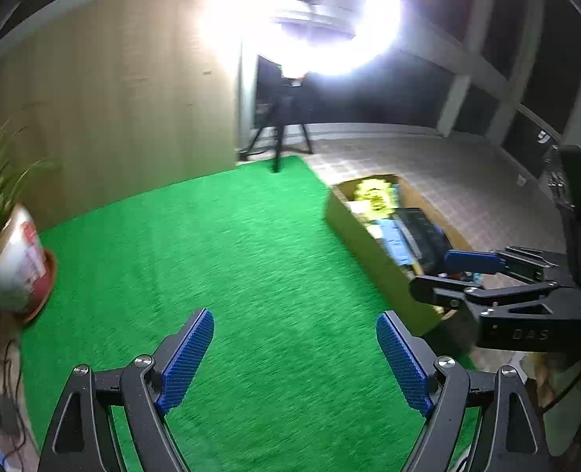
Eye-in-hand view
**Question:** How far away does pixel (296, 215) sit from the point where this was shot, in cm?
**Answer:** 40.5 centimetres.

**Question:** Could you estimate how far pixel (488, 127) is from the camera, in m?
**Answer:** 1.003 metres.

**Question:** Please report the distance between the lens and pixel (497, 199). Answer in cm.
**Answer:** 57.4 centimetres.

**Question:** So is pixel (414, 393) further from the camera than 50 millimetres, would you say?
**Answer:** Yes.

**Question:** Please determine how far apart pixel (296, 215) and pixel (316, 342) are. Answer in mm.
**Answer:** 213 millimetres.

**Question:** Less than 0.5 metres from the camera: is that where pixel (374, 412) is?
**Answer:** Yes.

